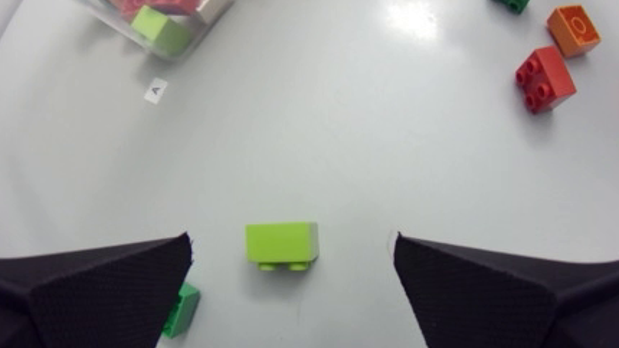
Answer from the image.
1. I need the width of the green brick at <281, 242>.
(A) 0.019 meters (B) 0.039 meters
(A)
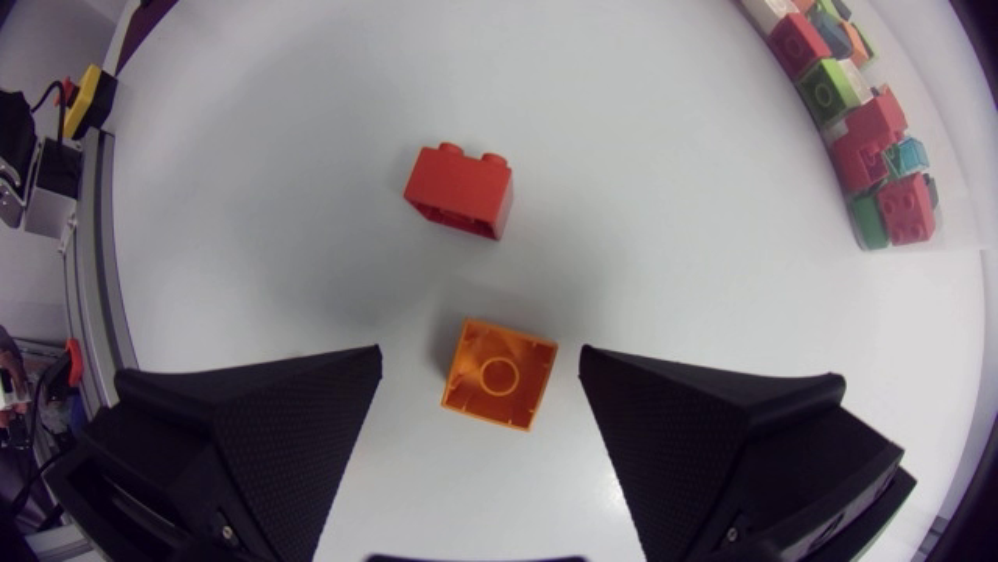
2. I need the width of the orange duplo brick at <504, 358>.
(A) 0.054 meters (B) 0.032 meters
(B)
